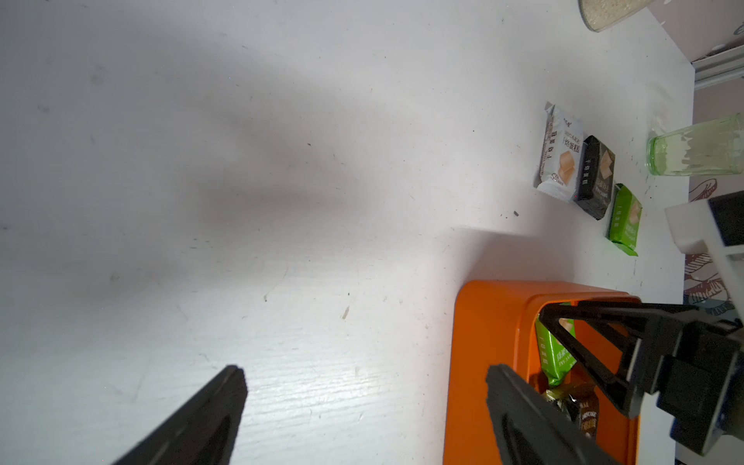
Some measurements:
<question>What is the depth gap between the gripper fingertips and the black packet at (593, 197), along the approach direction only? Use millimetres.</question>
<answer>Roughly 209 millimetres</answer>
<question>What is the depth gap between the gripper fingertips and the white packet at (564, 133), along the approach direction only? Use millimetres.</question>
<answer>Roughly 213 millimetres</answer>
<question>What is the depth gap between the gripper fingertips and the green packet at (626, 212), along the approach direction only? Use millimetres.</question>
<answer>Roughly 241 millimetres</answer>
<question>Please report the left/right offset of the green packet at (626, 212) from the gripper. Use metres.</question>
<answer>Right 0.329 metres</answer>
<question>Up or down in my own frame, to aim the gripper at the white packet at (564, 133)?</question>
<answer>Up</answer>
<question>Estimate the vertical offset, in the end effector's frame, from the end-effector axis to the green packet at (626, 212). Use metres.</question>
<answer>Down 0.045 metres</answer>
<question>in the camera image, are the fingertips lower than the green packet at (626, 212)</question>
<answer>Yes</answer>
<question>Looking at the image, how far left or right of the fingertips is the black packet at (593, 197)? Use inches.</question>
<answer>Right 9.8 inches</answer>
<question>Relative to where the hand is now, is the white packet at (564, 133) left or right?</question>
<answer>Right</answer>
